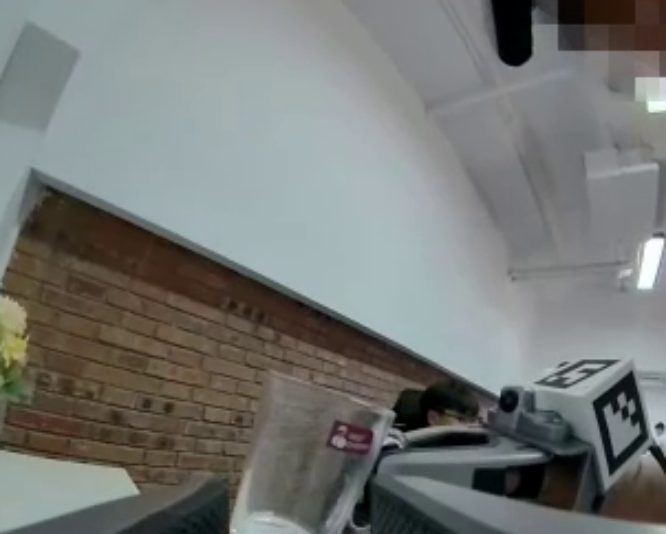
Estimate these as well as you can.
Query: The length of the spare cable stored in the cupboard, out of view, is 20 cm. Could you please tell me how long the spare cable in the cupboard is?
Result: The spare cable is 20 cm long.
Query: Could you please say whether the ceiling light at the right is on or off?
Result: It appears to be on
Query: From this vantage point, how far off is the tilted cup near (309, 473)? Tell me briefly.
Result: The tilted cup near (309, 473) sits about 0.15 m away.
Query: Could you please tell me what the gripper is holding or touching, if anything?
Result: A clear plastic cup, apparently
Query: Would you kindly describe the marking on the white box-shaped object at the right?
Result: It has black-and-white square marker patterns on its faces.
